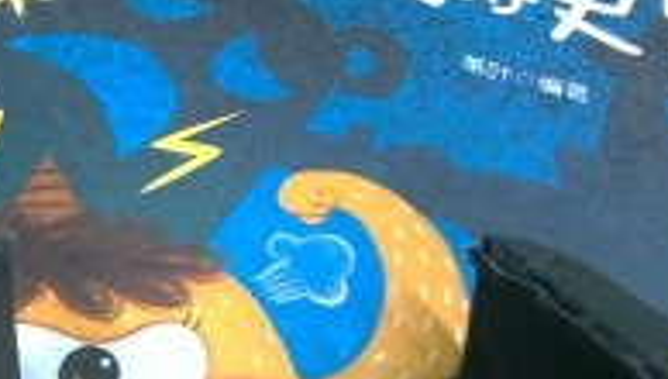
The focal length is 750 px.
Looking at this photo, what's the depth of pixel (201, 377) (cm)?
10.3

Is pixel (43, 91) nearer to the camera than pixel (39, 301), or the other way round?
pixel (39, 301)

Give me the depth of pixel (39, 267). [cm]
10.8

Estimate depth: pixel (483, 366). [cm]
9.6

